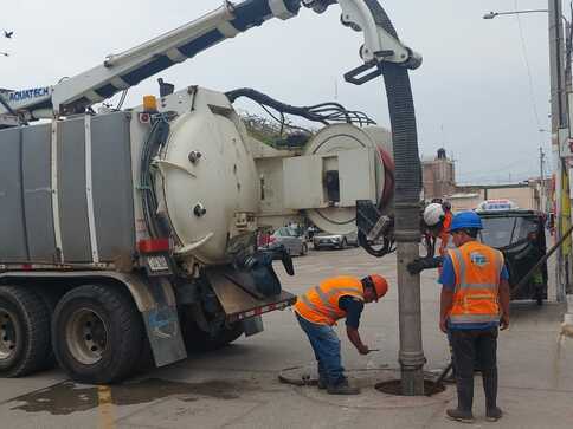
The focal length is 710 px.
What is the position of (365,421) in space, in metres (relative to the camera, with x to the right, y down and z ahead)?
(0.67, 1.76, 6.08)

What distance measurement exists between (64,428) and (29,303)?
7.72 ft

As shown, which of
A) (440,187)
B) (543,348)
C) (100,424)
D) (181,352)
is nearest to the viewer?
(100,424)

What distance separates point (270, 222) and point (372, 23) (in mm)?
2708

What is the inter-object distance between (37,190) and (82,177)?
710 millimetres

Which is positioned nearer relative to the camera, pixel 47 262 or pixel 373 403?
pixel 373 403

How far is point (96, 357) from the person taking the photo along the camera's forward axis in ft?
25.8

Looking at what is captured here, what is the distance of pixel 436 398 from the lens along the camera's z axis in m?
6.72

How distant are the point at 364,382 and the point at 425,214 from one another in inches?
75.7

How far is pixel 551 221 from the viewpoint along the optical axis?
29.3 m

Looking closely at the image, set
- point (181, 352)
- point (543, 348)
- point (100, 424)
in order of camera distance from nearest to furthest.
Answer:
point (100, 424), point (181, 352), point (543, 348)

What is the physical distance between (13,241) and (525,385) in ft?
19.4

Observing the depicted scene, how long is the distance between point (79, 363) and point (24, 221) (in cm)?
182

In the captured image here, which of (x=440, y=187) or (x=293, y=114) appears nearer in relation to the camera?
(x=293, y=114)

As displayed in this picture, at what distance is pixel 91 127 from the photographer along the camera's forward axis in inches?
309

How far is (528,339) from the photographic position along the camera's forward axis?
385 inches

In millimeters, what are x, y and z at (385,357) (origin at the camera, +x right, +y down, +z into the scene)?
(1205, 1748, 8726)

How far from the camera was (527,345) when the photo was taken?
936cm

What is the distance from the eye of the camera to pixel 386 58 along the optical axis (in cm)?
700

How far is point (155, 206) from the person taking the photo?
25.1 feet

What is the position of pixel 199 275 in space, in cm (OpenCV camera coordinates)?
(-98, 69, 801)

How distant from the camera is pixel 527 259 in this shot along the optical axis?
39.9 ft

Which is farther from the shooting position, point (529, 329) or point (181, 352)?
point (529, 329)
